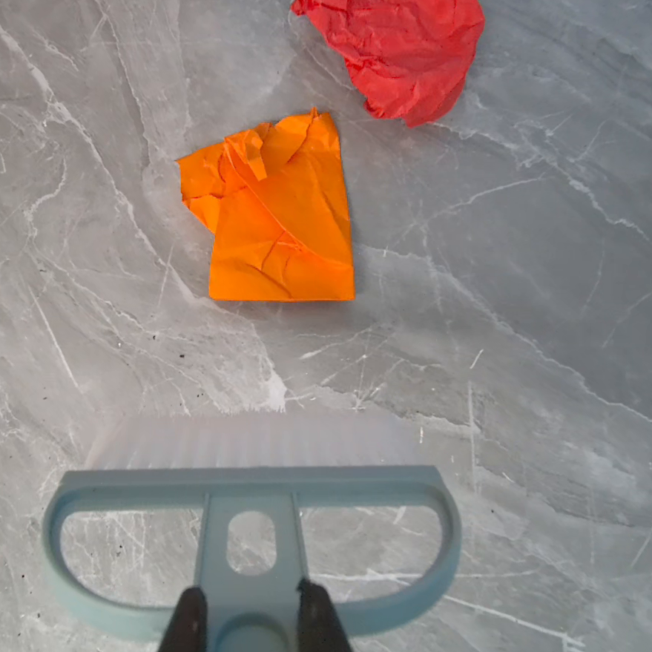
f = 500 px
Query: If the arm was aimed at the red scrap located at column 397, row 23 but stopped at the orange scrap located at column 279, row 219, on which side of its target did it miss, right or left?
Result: left
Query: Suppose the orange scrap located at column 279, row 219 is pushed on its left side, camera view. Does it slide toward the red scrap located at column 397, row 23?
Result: yes
